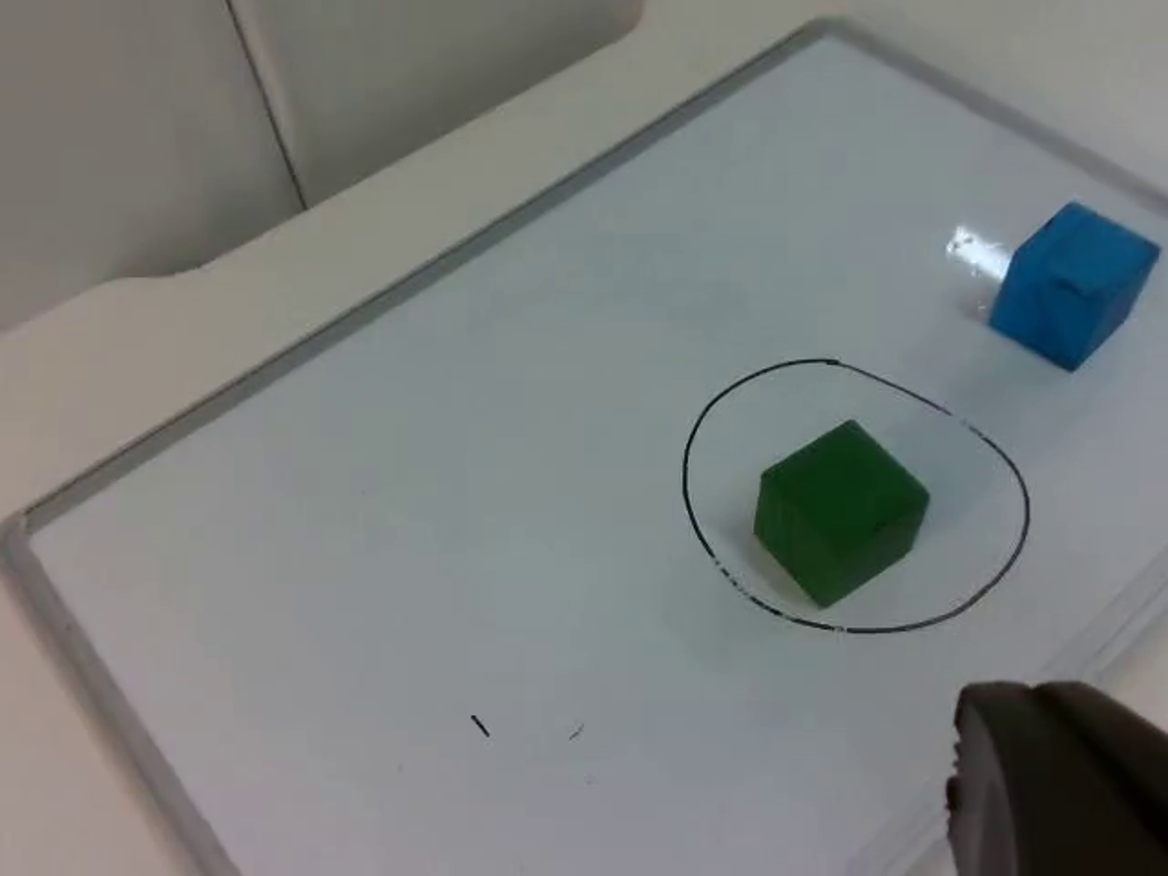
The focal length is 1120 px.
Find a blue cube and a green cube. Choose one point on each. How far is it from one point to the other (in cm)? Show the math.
Blue cube: at (1072, 285), depth ≈ 52.2 cm
Green cube: at (842, 508), depth ≈ 45.6 cm
Difference across the image ≈ 15.6 cm
Depth difference = 52.2 − 45.6 = 6.6 cm
Straight-line distance = √(difference across the image² + depth difference²) = √(15.6² + 6.6²) = 16.9 cm
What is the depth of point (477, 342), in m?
0.595
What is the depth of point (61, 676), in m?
0.496
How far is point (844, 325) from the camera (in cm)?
58.3
